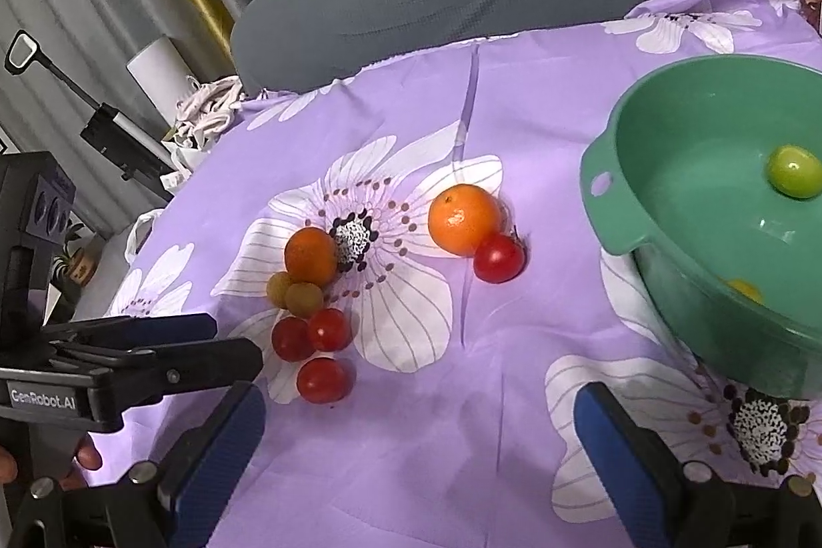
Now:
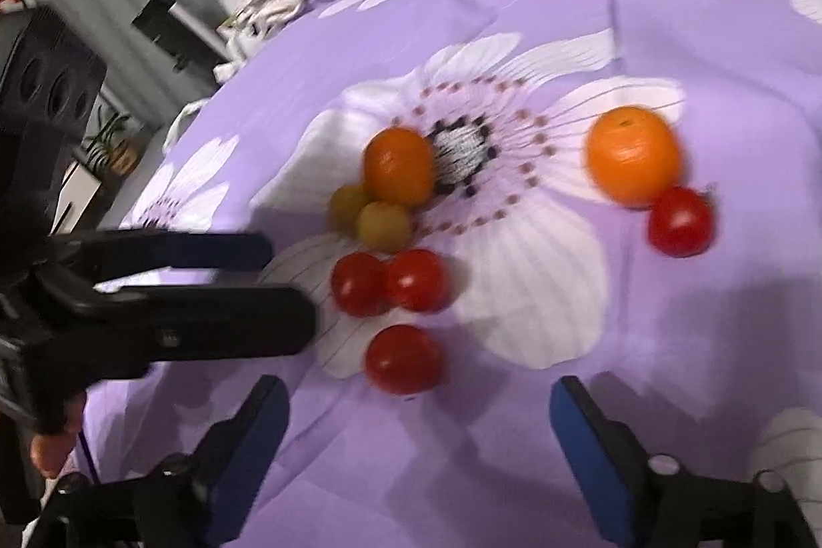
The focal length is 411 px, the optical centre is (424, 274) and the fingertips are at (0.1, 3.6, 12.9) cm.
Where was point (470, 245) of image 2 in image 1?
[363, 302]
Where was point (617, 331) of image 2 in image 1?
[458, 339]
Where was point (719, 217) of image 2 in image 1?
[527, 249]
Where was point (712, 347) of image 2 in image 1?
[518, 334]
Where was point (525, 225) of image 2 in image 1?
[398, 282]
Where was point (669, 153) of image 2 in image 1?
[485, 213]
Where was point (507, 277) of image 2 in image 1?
[387, 318]
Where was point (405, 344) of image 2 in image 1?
[322, 369]
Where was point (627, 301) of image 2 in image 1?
[464, 319]
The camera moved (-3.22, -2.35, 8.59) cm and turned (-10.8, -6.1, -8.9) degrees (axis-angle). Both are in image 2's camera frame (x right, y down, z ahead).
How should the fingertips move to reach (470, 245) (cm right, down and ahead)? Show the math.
In image 1: (363, 302)
Lens distortion: small
Without the rotation = (363, 302) rotated by (10.8, 6.1, 8.9) degrees = (409, 218)
Disparity in x = 409 - 470 = -61 px
Pixels from centre = 409 - 424 = -15 px
Depth = (focal length * move right - pixels from centre * move ahead) / disparity = (411 * (-3.22) - (-15) * 8.59) / (-61) = (-1323.42 - (-128.85)) / (-61) = -1194.57 / (-61) = 19.6 cm
Right of the camera = (x - centre x) * depth / focal length = (470 - 424) * 19.6 / 411 = 2.2 cm
Down from the camera = (y - centre y) * depth / focal length = (245 - 274) * 19.6 / 411 = -1.4 cm
Offset = (right, down, depth) - fingertips = (2.2, -1.4, 19.6) - (0.1, 3.6, 12.9) = (2.1, -5.0, 6.7) cm
Between the fingers? no
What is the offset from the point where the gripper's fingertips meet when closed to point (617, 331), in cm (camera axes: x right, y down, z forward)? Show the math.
In image 1: (458, 339)
Lens distortion: too large to triangulate
Depth by eye ~ 14.2 cm
Right of the camera ~ 7.3 cm
Down from the camera ~ 2.1 cm
Offset = (right, down, depth) - fingertips = (7.3, 2.1, 14.2) - (0.1, 3.6, 12.9) = (7.2, -1.5, 1.3) cm
Between the fingers? no
